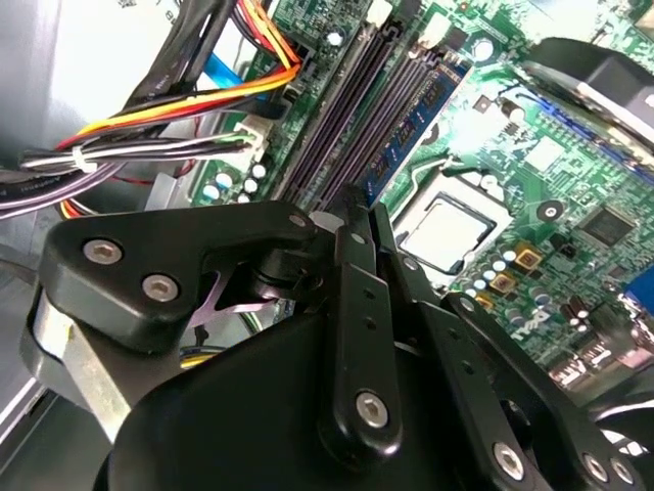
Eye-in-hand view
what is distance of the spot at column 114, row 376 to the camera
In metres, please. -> 0.067 metres
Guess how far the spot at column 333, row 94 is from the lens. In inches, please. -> 6.4 inches
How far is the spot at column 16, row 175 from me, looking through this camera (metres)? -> 0.139 metres
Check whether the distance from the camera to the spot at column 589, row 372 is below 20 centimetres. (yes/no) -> no
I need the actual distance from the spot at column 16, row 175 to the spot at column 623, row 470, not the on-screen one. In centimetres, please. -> 19.2 centimetres
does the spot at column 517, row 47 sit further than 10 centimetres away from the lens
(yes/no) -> yes
